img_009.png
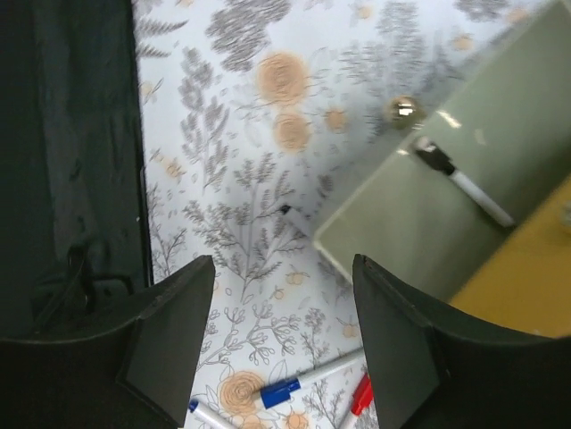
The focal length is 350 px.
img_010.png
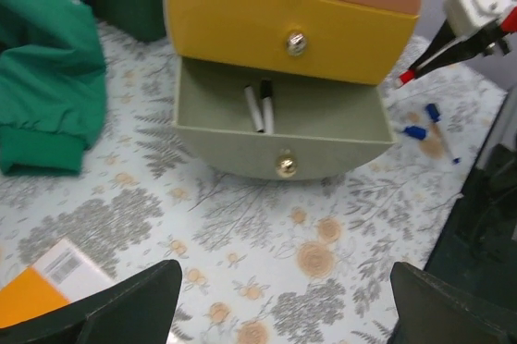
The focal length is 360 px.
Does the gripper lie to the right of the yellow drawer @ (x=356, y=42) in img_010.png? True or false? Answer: false
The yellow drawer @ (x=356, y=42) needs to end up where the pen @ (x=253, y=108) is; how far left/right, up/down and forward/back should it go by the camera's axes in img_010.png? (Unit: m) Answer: 0.106 m left, then 0.040 m down, then 0.077 m forward
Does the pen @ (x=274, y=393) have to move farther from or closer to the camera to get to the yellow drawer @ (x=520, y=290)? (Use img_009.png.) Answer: closer
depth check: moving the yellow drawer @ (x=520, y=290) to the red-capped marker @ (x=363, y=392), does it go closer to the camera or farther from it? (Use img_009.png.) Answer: farther
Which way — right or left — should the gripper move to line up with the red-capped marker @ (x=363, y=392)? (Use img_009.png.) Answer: right
